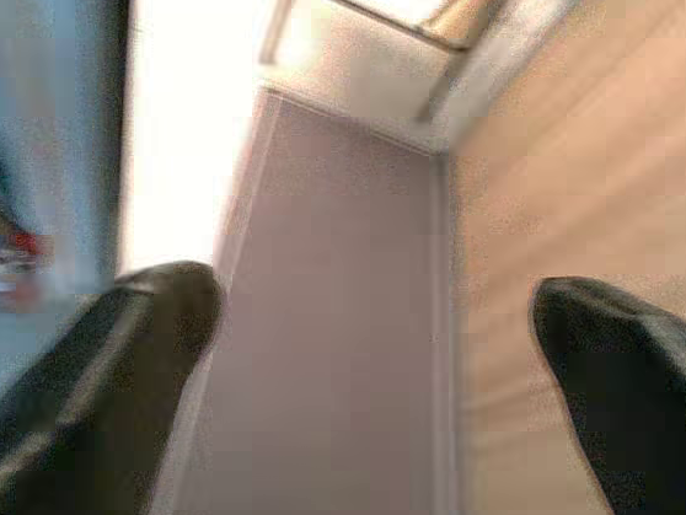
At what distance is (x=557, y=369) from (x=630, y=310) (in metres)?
0.023

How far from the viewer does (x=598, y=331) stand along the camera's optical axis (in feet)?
0.265

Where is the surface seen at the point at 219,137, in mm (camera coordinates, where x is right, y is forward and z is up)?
(-237, 947, 231)

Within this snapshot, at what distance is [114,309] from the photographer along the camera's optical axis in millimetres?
69

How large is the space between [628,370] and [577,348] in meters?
0.013

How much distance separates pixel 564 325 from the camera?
0.091 m

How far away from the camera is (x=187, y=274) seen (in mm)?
90

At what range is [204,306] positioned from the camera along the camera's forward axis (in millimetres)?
96

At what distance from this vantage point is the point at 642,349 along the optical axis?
71 millimetres

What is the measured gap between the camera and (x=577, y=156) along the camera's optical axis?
2.591 feet

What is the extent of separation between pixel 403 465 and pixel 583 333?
792mm

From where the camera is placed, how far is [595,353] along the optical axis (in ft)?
0.270

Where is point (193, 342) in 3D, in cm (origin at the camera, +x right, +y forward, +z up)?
(-2.7, 9.1, -1.6)

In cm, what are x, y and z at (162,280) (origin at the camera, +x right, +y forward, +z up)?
(-2.9, 8.0, -0.4)

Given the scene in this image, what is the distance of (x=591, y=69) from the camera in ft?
2.632
